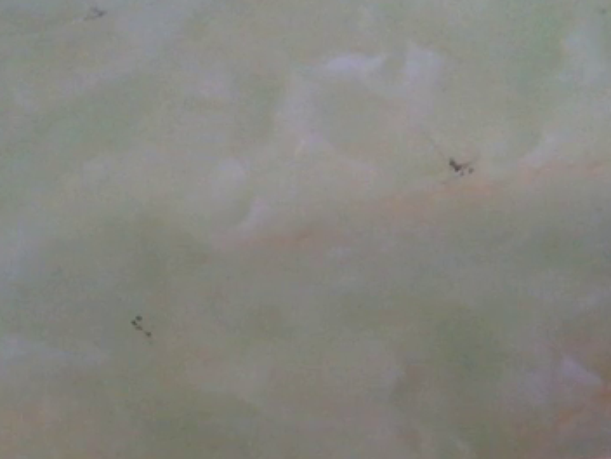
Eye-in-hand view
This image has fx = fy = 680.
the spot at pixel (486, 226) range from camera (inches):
4
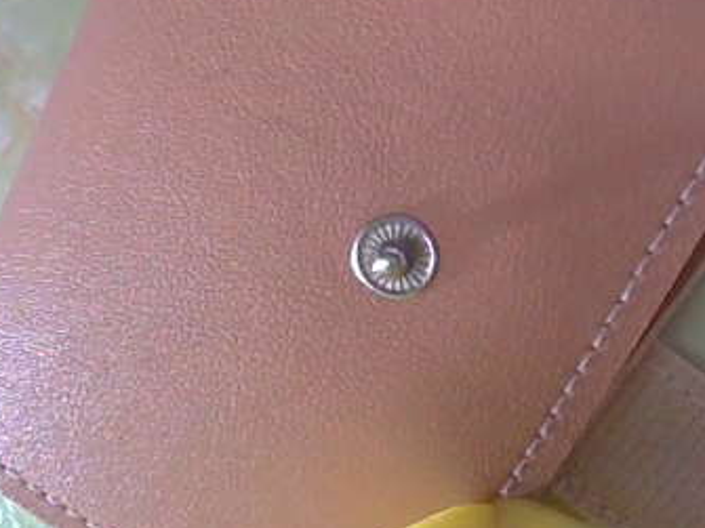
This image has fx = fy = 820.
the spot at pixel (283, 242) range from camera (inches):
4
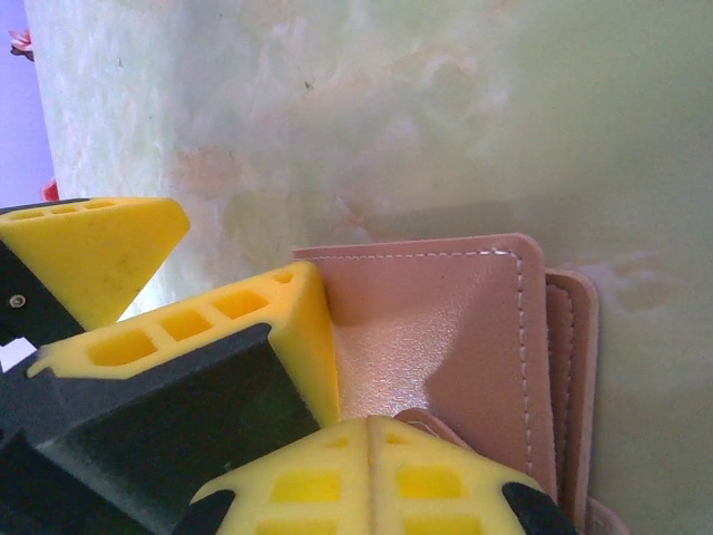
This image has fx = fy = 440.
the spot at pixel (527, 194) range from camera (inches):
3
